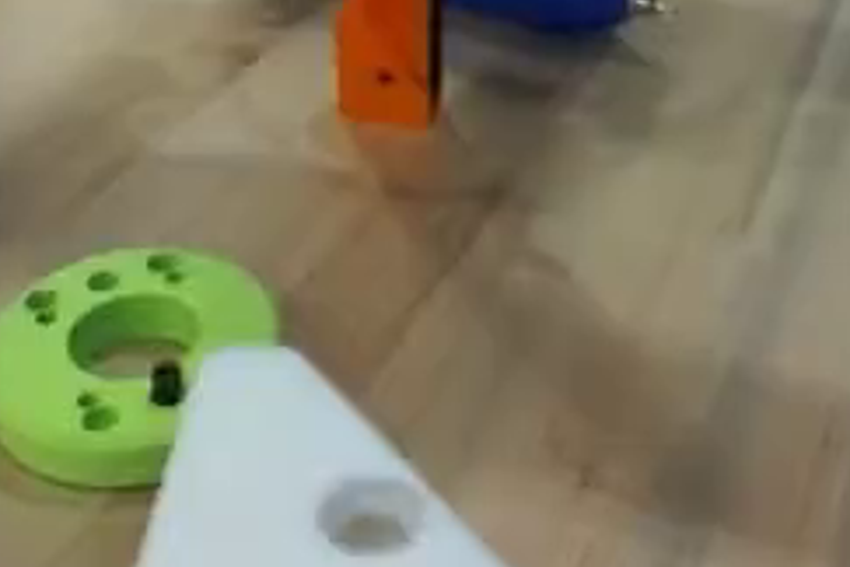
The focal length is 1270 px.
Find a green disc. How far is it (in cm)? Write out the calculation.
Pixel: (85, 421)
Endpoints: (22, 463), (201, 252)
Apparent span = sqrt((201 - 22)^2 + (463 - 252)^2) = 277 px
Real span: about 8.6 cm
Depth = focal length * real span / apparent span = 1270 * 8.6 / 277 = 39.4 cm
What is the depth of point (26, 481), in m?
0.361
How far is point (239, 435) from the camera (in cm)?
14.1
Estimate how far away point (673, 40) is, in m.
0.597
